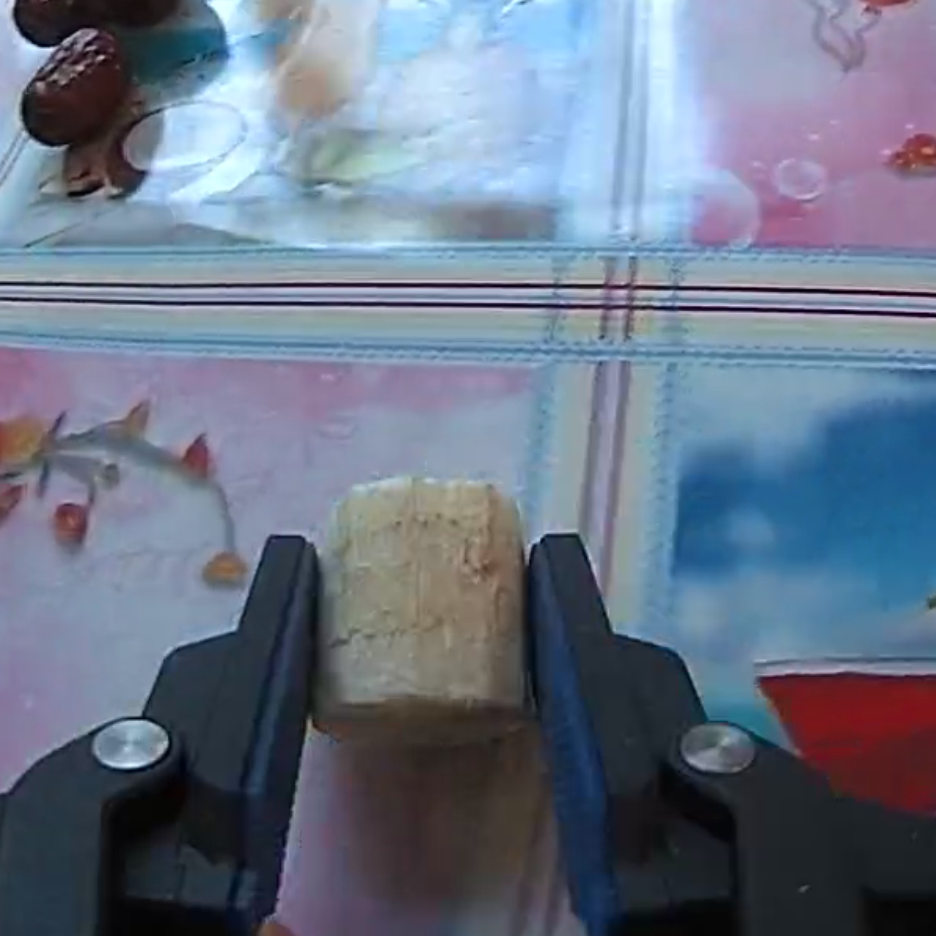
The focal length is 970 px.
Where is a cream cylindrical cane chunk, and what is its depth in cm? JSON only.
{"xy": [423, 563], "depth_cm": 10.9}
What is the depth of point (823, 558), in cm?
11.5
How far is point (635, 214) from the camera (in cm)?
15.5
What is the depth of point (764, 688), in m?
0.11
